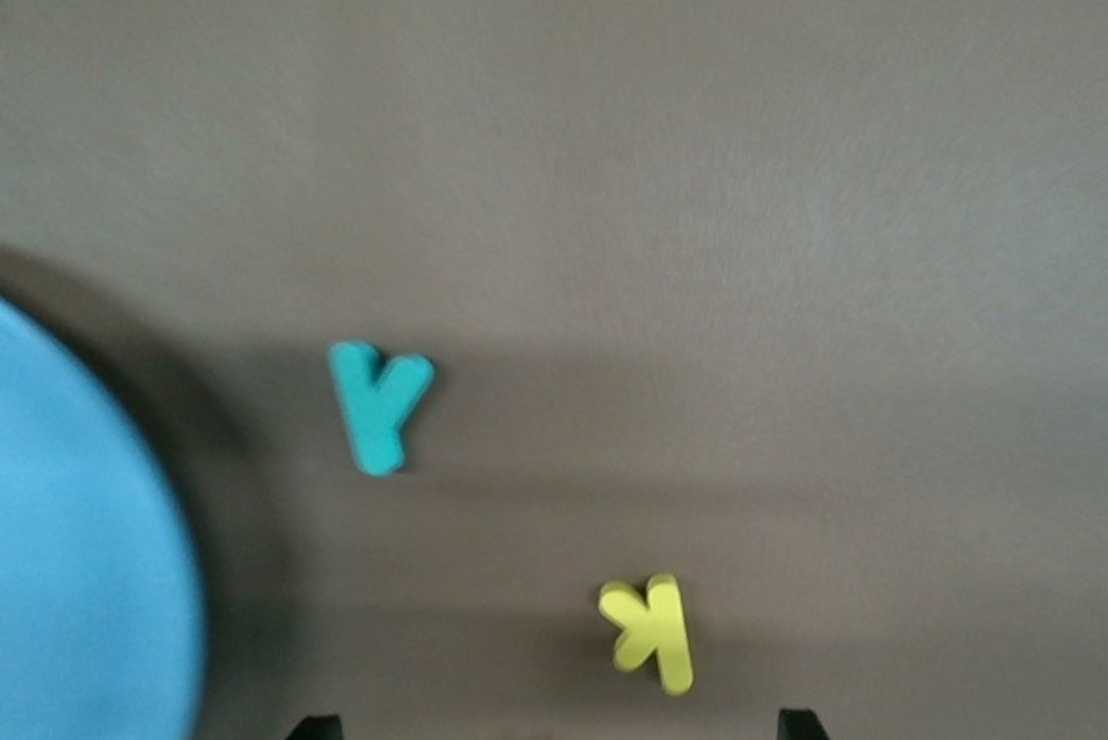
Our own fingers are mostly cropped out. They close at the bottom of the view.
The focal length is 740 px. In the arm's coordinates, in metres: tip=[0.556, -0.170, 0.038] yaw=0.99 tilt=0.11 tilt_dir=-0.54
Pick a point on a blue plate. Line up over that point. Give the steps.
Blue plate: at (103, 612)
Spot straight below the gripper: (574, 632)
Gap right in the picture ≈ -0.129 m
Gap up in the picture ≈ 0.012 m
Picture right, in the arm's axes = (cos(yaw), sin(yaw)) = (cos(0.99), sin(0.99)) = (0.549, 0.836)
Picture up, in the arm's axes = (-sin(yaw), cos(yaw)) = (-0.836, 0.549)
Move = gap right * picture right + gap up * picture up = -0.129 * (0.549, 0.836) + 0.012 * (-0.836, 0.549) = (-0.081, -0.101) m
Target = tip + move = (0.556, -0.170) + (-0.081, -0.101) = (0.475, -0.271) m
Distance to move = sqrt((-0.081)^2 + (-0.101)^2) = 0.129 m
Already lined up (within 0.02 m)? 0.129 >= 0.02, so no
